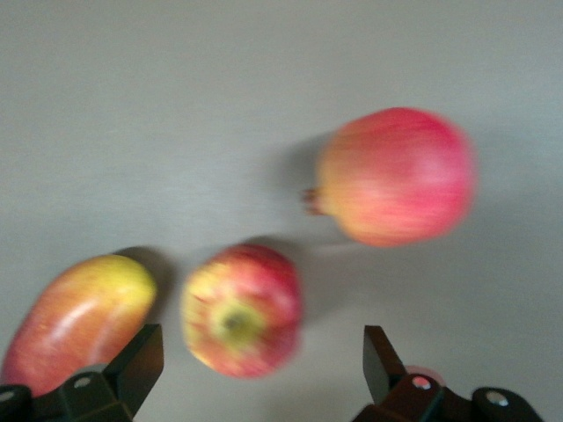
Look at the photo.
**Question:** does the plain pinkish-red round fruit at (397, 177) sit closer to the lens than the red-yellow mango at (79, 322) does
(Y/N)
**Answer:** Y

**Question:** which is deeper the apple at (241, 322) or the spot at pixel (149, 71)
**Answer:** the spot at pixel (149, 71)

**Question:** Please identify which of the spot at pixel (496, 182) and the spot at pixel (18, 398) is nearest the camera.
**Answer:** the spot at pixel (18, 398)

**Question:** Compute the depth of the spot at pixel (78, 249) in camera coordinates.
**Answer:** 245 millimeters

